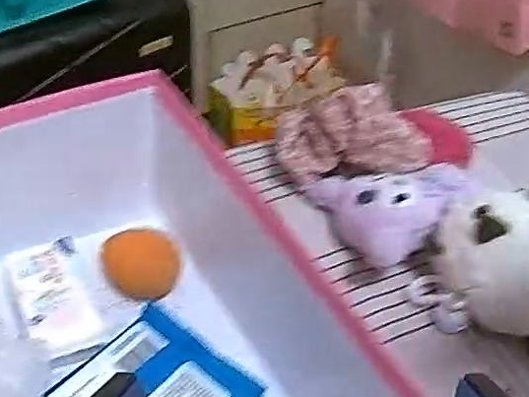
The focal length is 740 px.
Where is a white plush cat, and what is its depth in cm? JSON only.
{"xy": [507, 269], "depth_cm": 39.1}
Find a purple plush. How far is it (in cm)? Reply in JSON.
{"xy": [389, 205], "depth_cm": 43.6}
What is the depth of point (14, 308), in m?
0.396
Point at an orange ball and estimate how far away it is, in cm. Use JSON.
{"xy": [140, 261], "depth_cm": 40.1}
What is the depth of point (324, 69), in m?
1.356
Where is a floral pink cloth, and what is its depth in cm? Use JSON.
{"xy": [355, 131], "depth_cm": 45.4}
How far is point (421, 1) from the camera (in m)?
1.141
